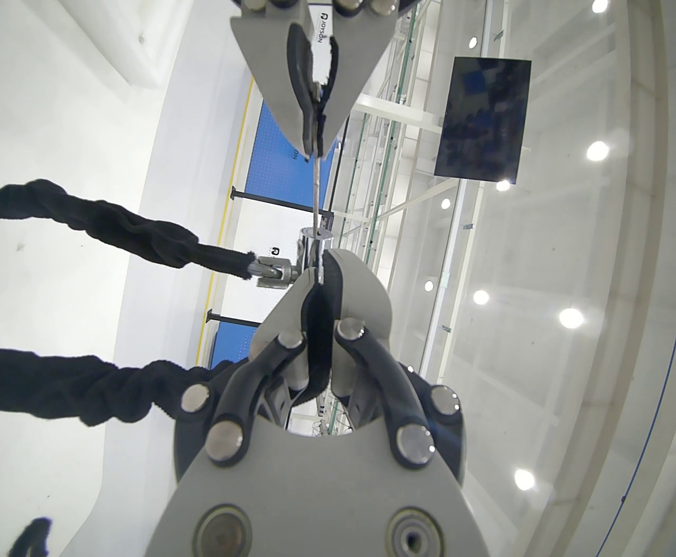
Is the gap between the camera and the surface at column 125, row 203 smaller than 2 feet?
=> Yes.
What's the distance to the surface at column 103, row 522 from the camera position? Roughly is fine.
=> 4 feet.
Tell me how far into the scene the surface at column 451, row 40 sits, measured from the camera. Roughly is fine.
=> 12 feet.
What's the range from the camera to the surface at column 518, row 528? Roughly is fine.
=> 11 feet.
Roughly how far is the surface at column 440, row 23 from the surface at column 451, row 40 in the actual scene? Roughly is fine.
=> 1 foot.
